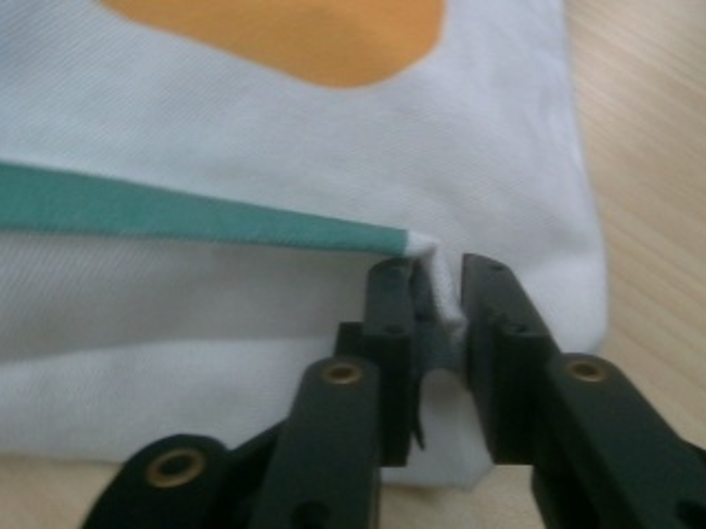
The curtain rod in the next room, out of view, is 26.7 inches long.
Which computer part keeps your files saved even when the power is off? The storage drive
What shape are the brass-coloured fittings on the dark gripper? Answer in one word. Round
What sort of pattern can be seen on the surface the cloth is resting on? Wood grain
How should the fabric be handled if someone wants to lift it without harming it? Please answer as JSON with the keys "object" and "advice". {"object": "fabric", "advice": "Grip a fold gently but firmly, lift slowly, and avoid yanking or snagging it."}
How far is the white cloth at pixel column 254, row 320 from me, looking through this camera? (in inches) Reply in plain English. Roughly 4.9 inches.
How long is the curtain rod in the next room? 26.7 inches
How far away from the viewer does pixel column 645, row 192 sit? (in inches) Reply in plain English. About 7.6 inches.
